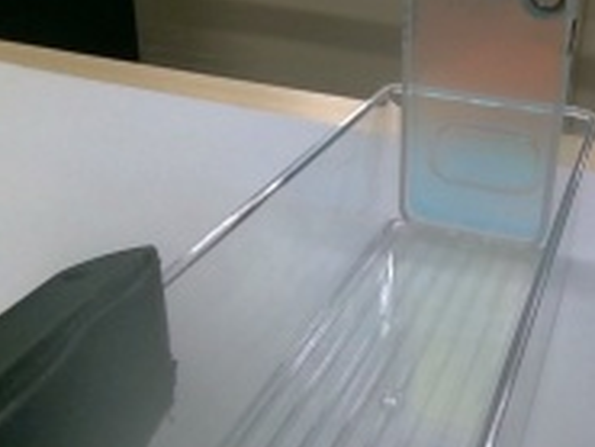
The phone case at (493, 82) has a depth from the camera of 298 millimeters.
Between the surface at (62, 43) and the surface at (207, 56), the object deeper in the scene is the surface at (207, 56).
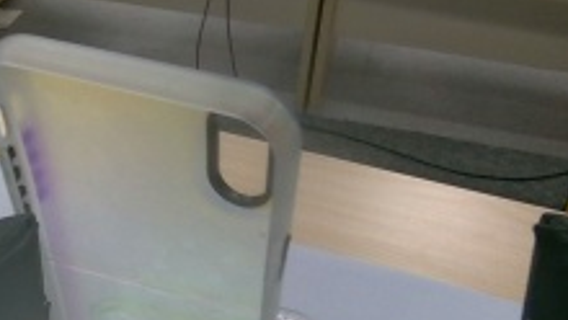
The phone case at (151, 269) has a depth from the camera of 154 millimeters.
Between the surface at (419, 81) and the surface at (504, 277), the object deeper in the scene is the surface at (419, 81).
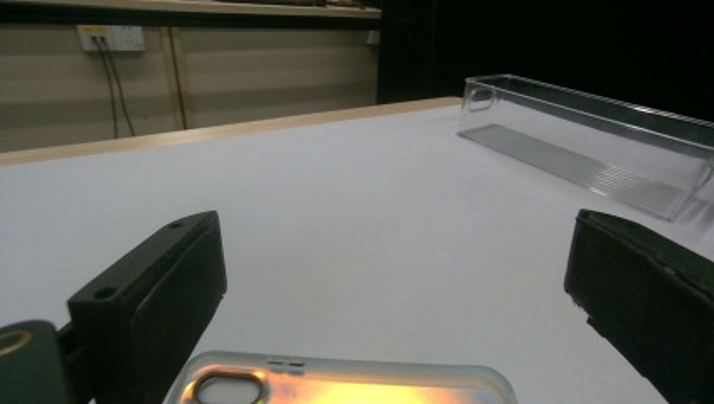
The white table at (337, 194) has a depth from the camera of 327 millimeters.
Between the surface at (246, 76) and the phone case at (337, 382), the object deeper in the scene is the surface at (246, 76).
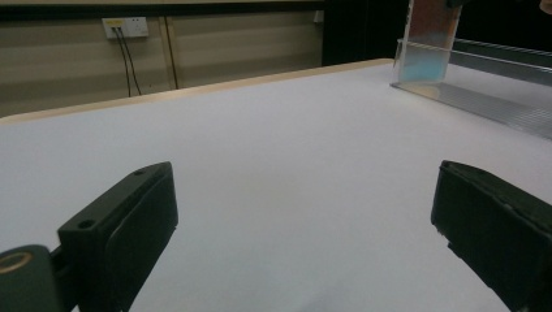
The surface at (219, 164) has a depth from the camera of 267 millimeters.
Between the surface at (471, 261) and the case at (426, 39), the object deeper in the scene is the case at (426, 39).
